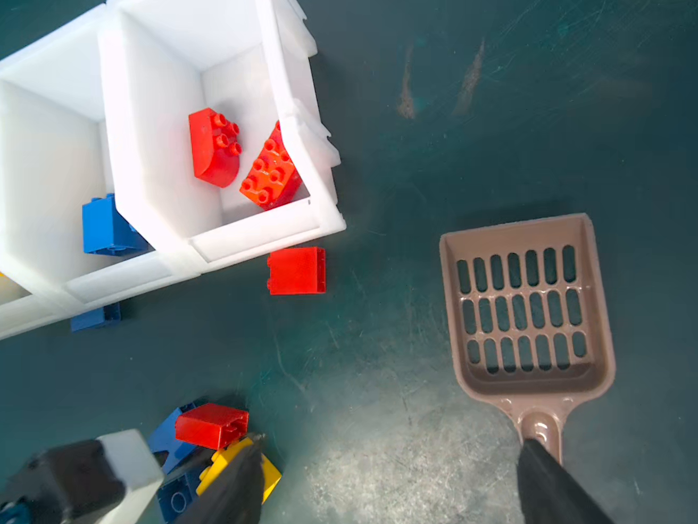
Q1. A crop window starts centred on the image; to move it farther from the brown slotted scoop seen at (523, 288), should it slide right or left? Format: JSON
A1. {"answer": "left"}

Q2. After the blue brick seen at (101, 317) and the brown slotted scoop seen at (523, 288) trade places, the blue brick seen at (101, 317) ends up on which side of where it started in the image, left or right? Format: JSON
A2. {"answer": "right"}

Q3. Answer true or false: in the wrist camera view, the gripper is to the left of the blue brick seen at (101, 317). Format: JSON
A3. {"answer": "false"}

